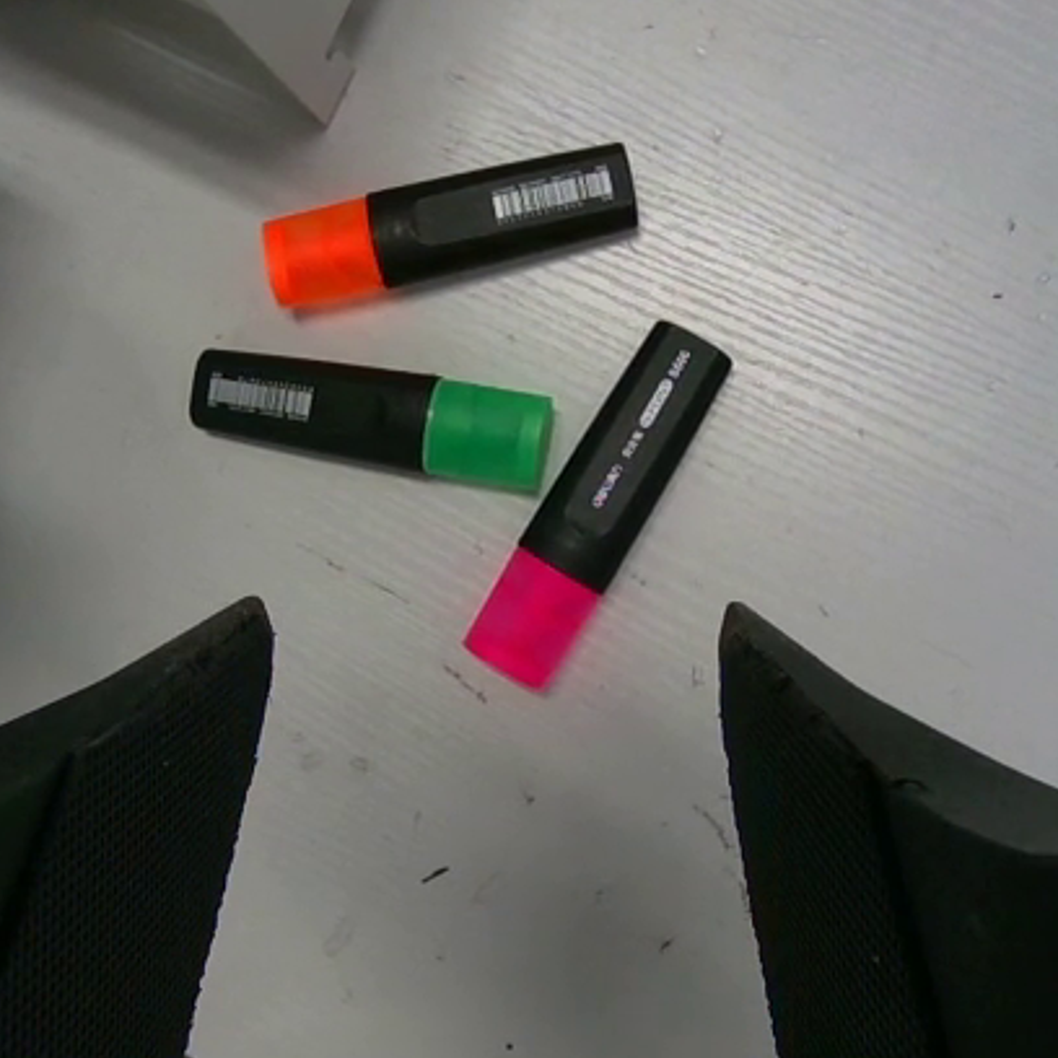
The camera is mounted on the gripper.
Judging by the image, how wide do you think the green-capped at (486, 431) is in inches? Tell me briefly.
I'd put it at 1.3 inches.
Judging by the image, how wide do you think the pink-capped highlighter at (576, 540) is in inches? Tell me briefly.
I'd put it at 1.0 inches.
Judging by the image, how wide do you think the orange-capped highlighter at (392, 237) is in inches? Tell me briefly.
I'd put it at 1.0 inches.
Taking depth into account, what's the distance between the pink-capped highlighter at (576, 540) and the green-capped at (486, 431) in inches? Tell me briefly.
1.5 inches or so.
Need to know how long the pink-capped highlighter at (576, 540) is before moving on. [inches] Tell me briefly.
That's around 4.1 inches.
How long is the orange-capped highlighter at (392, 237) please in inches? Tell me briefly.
Roughly 4.1 inches at its longest.
